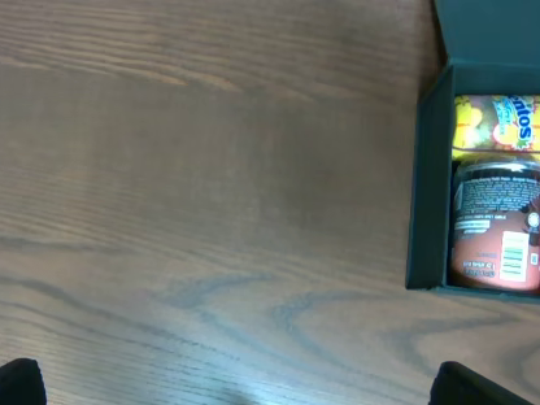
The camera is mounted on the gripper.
Q1. Please give the horizontal and the vertical move that line up the jaws with the yellow bottle.
A1. Shift it 22.6 cm right and 0.2 cm up.

Q2. How far should the end effector advance along its axis to be level with the can at (499, 196)?
A2. About 23.9 cm, forward only.

Q3. From the fingertips, how far forward (along the gripper axis) is the yellow bottle?
A3. That'd be 28.1 cm.

